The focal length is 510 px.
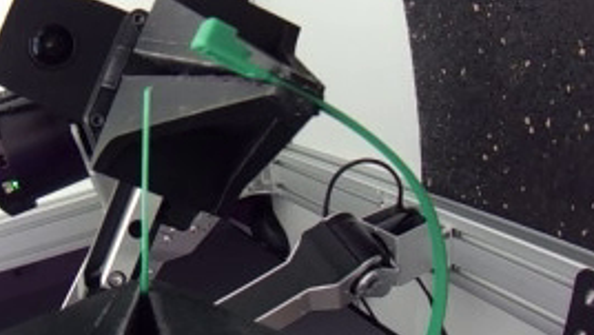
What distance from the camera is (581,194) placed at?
0.376m

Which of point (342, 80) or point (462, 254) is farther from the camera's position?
point (342, 80)

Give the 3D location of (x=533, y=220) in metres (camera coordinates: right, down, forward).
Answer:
(0.223, 0.048, 0.430)

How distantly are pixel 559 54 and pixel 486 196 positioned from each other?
16.5 cm

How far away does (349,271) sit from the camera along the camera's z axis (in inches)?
17.92

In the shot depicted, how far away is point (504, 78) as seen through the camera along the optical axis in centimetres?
41.7

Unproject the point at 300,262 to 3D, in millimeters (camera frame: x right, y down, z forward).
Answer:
(5, 89, 471)

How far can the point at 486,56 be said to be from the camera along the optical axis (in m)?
0.429

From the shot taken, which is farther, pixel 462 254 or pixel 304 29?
pixel 304 29

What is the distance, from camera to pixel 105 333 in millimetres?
64

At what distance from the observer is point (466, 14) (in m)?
0.431

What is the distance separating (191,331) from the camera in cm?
6.9

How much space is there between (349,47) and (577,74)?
315 mm

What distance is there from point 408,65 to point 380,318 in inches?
14.83

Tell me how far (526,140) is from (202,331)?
16.24 inches

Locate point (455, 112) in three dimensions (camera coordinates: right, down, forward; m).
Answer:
(0.160, -0.053, 0.484)

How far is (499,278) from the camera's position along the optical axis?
454mm

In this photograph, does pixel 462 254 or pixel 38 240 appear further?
pixel 38 240

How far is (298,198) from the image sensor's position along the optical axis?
2.541 feet

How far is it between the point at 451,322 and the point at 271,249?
43.3 centimetres

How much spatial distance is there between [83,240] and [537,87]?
2.116 ft
